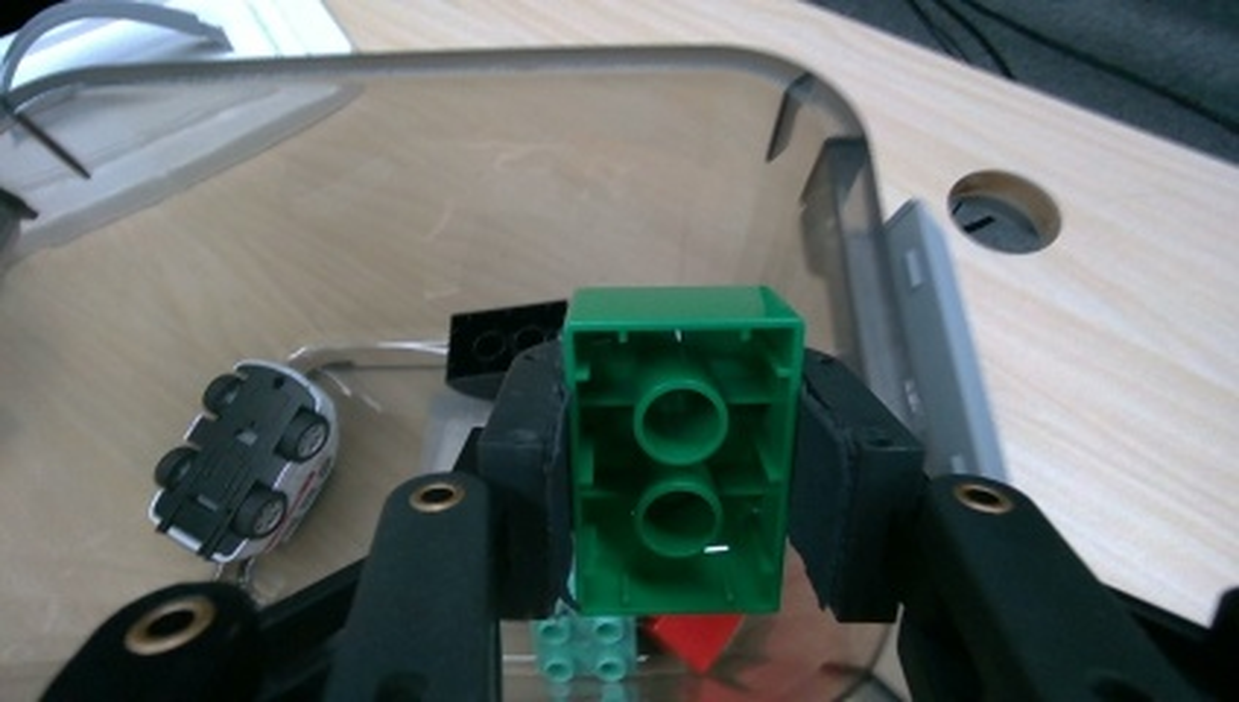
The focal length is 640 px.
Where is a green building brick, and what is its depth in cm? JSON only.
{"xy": [676, 492], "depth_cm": 9.2}
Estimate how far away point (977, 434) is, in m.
0.132
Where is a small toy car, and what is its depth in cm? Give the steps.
Position in the image: (238, 481)
Endpoints: (193, 549), (303, 376)
Apparent span = √((303 − 193)² + (549 − 376)²) = 205 px
Actual span ≈ 6.5 cm
Distance = focal length × actual span ÷ apparent span = 640 × 6.5 ÷ 205 = 20.3 cm
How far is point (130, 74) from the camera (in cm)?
17.4
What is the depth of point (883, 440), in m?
0.073
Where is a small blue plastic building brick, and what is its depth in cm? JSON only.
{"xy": [582, 644], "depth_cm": 19.5}
